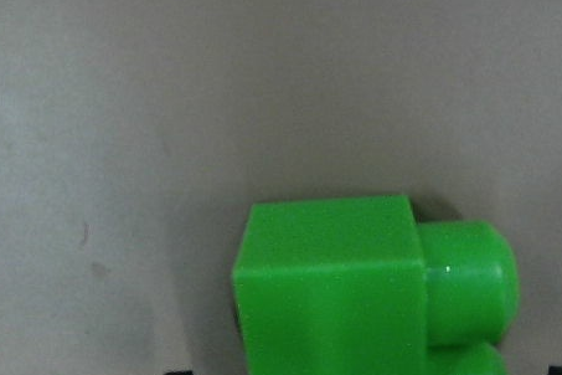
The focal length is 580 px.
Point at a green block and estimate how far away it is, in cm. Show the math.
Location: (374, 311)
Endpoints: (243, 334), (501, 334)
Size in the image = 501 - 243 = 258 px
Actual size ≈ 5.6 cm
Distance from the camera = focal length * actual size / size in the image = 580 * 5.6 / 258 = 12.6 cm
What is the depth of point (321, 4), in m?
0.122
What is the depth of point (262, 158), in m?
0.137
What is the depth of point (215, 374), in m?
0.163
